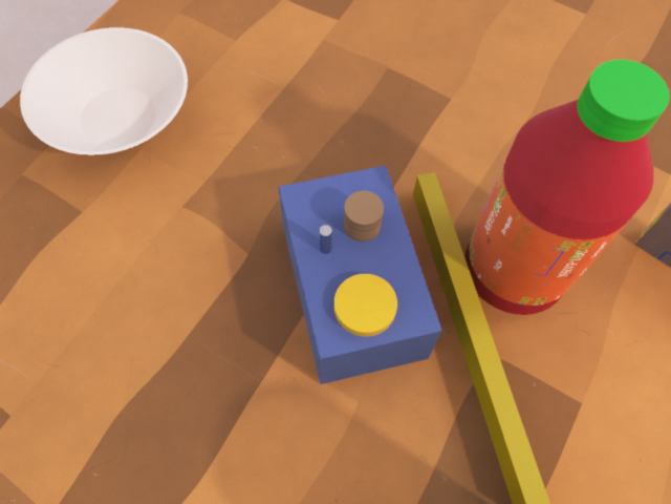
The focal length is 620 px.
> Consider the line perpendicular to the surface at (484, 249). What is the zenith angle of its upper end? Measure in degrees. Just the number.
90
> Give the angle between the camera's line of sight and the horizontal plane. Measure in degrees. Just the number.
63
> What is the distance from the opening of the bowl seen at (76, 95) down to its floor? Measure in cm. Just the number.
3
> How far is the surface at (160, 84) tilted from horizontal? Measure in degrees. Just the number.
48
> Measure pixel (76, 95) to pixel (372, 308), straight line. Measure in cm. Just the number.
26
